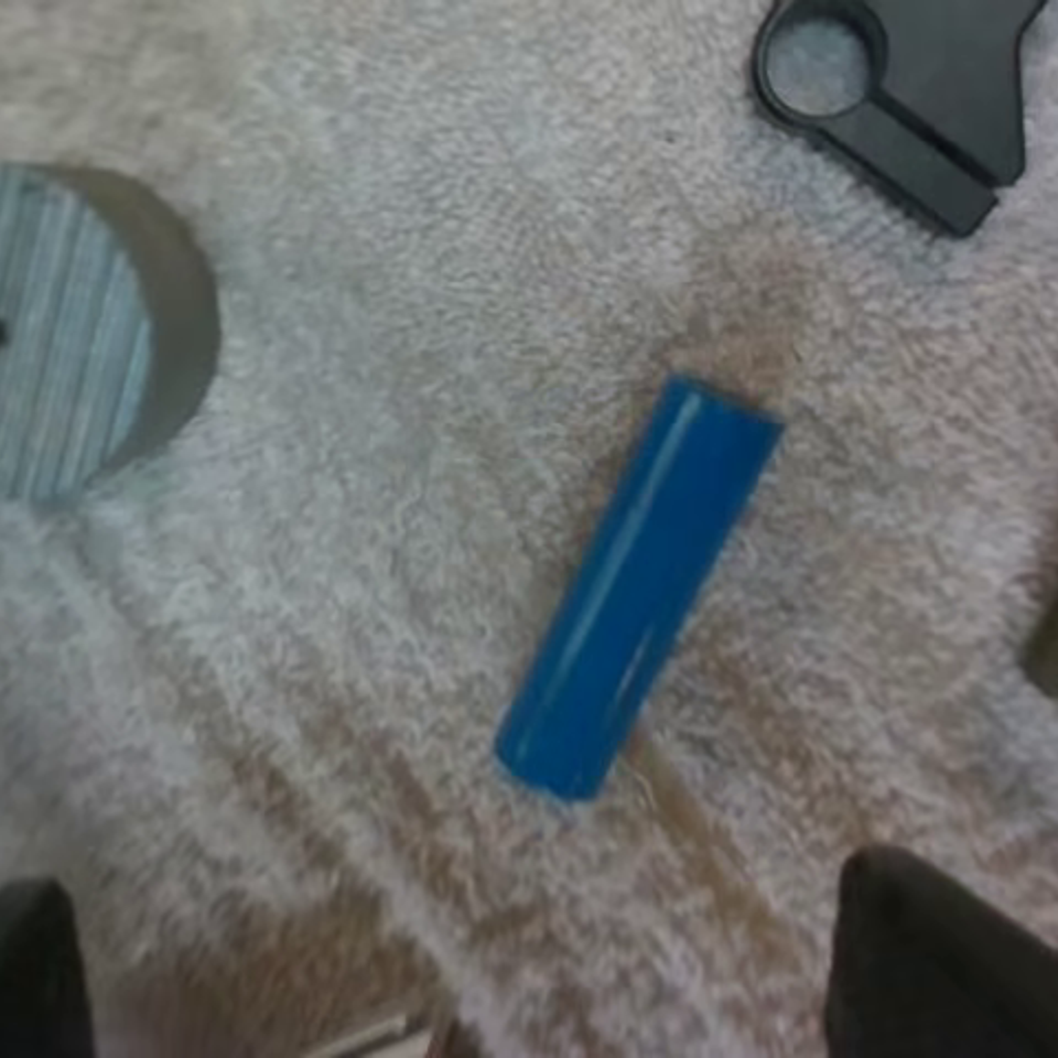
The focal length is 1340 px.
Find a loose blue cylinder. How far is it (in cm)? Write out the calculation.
Position in the image: (635, 587)
Edges: (534, 787), (730, 395)
Apparent span = sqrt((730 - 534)^2 + (787 - 395)^2) = 438 px
Real span ≈ 6.5 cm
Depth = focal length * real span / apparent span = 1340 * 6.5 / 438 = 19.9 cm
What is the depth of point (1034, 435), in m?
0.193
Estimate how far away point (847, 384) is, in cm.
19.8
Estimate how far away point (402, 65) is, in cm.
20.3
